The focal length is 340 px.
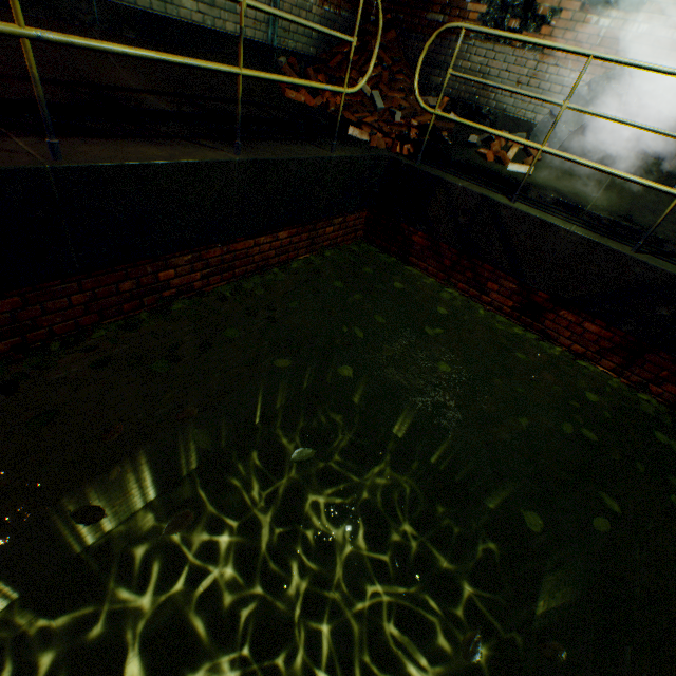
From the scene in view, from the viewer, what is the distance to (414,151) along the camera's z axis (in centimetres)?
474

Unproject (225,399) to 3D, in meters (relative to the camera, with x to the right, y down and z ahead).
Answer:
(-1.55, 0.85, 4.64)

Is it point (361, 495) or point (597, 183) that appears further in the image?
point (361, 495)

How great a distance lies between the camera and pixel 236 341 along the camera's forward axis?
162 inches

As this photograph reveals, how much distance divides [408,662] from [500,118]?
7.75 m

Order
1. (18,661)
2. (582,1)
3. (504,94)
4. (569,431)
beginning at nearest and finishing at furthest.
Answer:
(569,431) → (18,661) → (582,1) → (504,94)

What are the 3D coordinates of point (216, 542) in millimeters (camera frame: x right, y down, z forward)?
(-1734, 2905, 4805)

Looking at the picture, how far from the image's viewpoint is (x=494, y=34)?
3289 millimetres

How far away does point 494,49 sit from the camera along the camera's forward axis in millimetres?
5016

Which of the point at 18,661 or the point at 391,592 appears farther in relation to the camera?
the point at 391,592

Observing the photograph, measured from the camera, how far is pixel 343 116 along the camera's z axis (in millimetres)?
5000

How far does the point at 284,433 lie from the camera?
6.11 m

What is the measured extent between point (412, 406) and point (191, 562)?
3940 mm

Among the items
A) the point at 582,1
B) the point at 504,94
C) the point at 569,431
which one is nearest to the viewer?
the point at 569,431

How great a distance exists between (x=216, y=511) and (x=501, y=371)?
4553 mm

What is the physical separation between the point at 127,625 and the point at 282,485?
2.46 meters

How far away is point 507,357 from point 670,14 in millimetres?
4382

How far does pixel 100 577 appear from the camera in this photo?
159 inches

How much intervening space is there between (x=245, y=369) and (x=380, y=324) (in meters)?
2.25

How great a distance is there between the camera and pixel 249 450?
566 cm

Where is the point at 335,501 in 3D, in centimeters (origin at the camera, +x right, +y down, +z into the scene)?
(-5, 281, 582)

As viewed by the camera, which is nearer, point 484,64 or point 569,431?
point 569,431

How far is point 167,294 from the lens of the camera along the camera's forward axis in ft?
9.73
